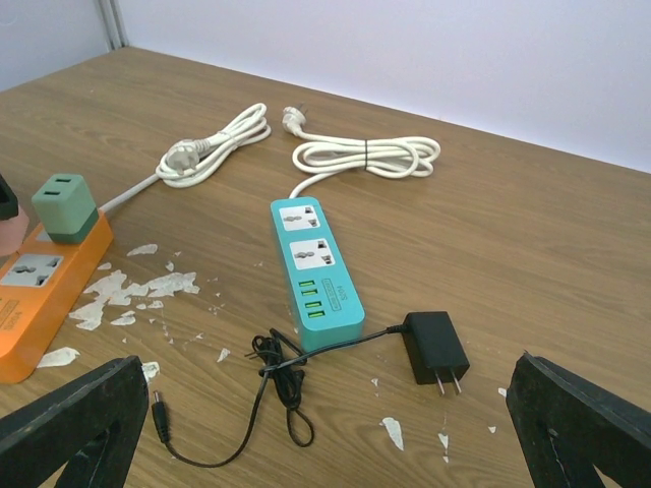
Q: For the black plug to end up horizontally centred in the image, which way sideways does it need to move?
A: Left.
Q: Keeping the teal power strip where it is, which way must the black plug be moved to reach it, right or left?
A: Left.
Q: Starting from the black plug, which way in the image do you go to reach the teal power strip: up or down?
A: Up.
